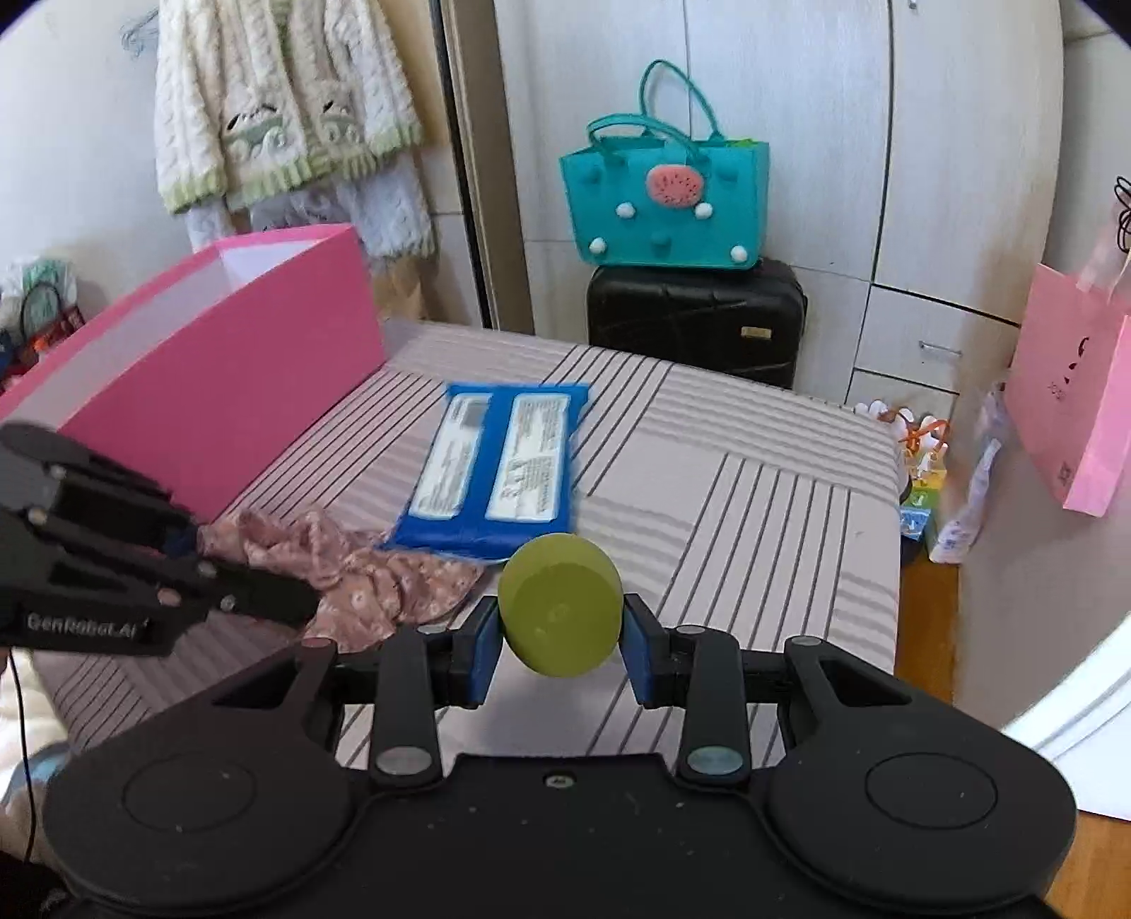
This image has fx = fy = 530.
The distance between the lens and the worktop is 0.261 metres.
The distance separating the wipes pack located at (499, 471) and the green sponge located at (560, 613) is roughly 0.130 metres.
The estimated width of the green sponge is 0.033 metres.
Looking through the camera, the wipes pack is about 0.255 metres away.
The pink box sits 0.256 metres from the camera.
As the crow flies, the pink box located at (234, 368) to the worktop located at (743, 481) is 0.288 metres.
